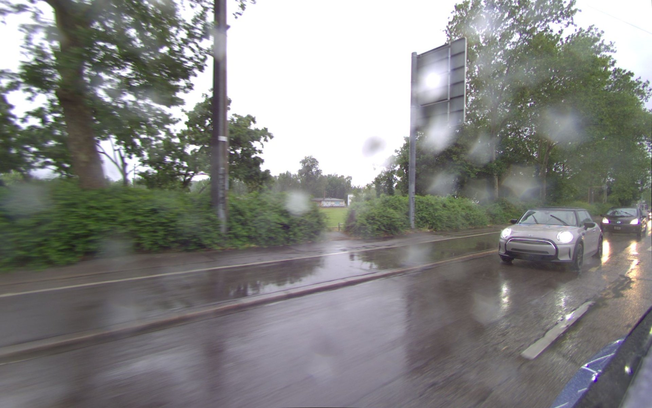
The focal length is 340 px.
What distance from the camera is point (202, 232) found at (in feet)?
27.1

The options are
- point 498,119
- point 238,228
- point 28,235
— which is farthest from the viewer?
point 498,119

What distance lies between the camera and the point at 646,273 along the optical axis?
7126 mm

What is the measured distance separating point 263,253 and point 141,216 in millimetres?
3092

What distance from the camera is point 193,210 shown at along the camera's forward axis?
869 centimetres

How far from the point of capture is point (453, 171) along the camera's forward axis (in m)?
23.5

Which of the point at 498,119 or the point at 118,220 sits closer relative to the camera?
the point at 118,220

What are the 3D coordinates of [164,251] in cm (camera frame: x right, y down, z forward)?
(-373, 118, 800)

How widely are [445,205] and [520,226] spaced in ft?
27.7

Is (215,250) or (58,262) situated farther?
(215,250)

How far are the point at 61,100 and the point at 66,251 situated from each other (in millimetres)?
3134

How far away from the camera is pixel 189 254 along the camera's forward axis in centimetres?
801

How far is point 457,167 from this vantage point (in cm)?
2520

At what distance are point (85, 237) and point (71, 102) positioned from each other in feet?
9.44

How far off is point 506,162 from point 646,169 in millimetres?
47233

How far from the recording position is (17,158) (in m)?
10.4

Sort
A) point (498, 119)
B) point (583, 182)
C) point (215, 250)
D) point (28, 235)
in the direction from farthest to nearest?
point (583, 182), point (498, 119), point (215, 250), point (28, 235)

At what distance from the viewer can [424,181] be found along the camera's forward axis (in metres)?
27.2

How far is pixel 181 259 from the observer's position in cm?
747

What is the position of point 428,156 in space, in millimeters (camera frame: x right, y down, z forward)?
(7869, -3127, 24952)

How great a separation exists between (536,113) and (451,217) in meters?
15.4

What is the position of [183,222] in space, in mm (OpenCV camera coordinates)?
(-3247, 508, 7914)

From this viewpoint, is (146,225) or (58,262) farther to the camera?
(146,225)
